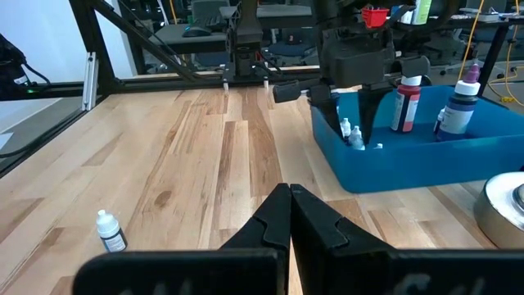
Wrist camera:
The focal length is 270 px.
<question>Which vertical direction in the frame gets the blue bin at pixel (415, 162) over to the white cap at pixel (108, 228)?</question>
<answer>down</answer>
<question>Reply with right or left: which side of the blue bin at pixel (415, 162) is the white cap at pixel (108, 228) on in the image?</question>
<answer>left</answer>
